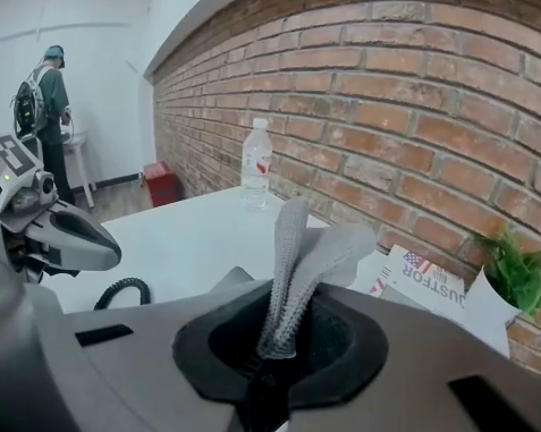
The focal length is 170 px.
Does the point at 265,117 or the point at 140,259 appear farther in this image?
the point at 265,117

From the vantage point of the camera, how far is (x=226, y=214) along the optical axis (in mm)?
426

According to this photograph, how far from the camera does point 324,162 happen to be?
1.252 feet

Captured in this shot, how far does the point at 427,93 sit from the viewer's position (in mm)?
181

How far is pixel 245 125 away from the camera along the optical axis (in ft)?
1.794

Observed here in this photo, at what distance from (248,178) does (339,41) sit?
1.250 feet

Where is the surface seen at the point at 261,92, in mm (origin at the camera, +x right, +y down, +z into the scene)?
(-34, -377, 448)

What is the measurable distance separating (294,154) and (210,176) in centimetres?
57.1

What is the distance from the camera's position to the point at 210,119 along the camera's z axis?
714 mm

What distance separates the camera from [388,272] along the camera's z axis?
25.3cm

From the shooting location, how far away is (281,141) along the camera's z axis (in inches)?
17.88

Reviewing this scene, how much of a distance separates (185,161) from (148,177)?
316 millimetres

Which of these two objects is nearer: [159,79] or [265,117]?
[265,117]

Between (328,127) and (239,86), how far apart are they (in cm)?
39.1

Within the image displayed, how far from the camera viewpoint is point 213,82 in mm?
618

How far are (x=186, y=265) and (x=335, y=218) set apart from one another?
1.115 feet

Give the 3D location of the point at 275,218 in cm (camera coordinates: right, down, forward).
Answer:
(1.1, 0.6, 43.6)

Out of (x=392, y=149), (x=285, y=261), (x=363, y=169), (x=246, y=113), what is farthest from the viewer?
(x=246, y=113)

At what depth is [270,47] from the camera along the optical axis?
0.366 metres

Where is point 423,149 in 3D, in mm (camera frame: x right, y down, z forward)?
(272, -113, 223)

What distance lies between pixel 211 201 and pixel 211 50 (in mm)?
730

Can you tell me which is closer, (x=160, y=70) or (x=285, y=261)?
(x=285, y=261)

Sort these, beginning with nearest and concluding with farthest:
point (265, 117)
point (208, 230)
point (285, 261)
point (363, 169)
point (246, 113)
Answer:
point (285, 261)
point (363, 169)
point (208, 230)
point (265, 117)
point (246, 113)
